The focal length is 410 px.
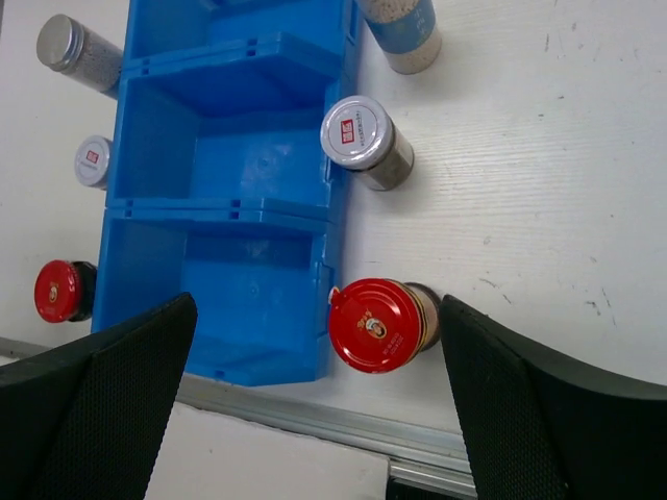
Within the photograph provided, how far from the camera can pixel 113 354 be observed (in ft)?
0.310

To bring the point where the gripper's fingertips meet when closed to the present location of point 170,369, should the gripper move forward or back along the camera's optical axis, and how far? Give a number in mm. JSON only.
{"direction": "back", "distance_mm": 23}

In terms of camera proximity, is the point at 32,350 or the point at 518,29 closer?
the point at 518,29

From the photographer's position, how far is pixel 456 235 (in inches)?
15.52

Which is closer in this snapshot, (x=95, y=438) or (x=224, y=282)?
(x=95, y=438)

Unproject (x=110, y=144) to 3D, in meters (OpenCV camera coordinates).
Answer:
(-0.260, -0.131, 0.472)

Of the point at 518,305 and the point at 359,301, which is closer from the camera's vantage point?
the point at 359,301

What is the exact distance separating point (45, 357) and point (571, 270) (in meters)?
0.379

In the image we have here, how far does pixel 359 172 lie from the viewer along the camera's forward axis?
36.3 cm

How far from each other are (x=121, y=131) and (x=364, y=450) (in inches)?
16.53

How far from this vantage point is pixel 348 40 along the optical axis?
412mm

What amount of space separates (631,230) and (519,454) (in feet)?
1.100

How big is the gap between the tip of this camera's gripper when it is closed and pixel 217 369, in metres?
0.244

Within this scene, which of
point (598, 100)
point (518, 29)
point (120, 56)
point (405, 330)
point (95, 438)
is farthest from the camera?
point (120, 56)

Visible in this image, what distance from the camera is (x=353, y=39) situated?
1.395 feet

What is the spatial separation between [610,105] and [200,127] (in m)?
0.453

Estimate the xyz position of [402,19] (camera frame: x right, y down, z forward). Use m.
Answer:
(0.058, -0.200, 0.341)

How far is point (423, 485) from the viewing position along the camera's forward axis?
0.383m

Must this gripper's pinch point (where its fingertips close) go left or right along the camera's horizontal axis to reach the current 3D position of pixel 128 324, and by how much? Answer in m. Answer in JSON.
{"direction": "left", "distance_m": 0.049}

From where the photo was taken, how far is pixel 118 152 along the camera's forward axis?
0.433m

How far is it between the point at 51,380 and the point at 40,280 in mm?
438

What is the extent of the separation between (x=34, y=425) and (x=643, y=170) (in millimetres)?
422

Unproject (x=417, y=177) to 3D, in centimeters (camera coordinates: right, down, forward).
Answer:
(8.5, -8.0, 41.5)

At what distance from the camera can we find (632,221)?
1.108 feet

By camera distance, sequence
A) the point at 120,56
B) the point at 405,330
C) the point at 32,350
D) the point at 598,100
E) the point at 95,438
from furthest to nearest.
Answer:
1. the point at 32,350
2. the point at 120,56
3. the point at 598,100
4. the point at 405,330
5. the point at 95,438

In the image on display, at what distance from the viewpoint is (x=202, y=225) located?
1.366 ft

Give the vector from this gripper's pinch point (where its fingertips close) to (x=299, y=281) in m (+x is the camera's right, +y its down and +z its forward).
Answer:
(-0.032, 0.012, 0.306)
